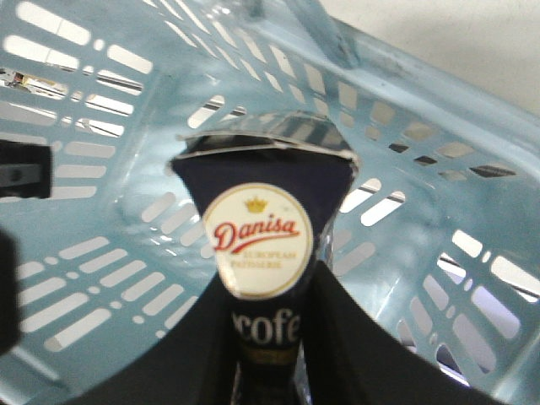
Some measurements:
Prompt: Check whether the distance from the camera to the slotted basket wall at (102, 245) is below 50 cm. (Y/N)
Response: Y

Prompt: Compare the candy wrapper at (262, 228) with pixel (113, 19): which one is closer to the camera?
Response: the candy wrapper at (262, 228)

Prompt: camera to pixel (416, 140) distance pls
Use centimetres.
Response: around 19.5 cm

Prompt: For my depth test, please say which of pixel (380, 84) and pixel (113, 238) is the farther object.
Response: pixel (113, 238)

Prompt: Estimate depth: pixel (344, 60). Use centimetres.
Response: around 14.0 cm

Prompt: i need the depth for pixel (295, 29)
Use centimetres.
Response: around 14.2 cm

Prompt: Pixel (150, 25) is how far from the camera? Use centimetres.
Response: around 26.1 cm

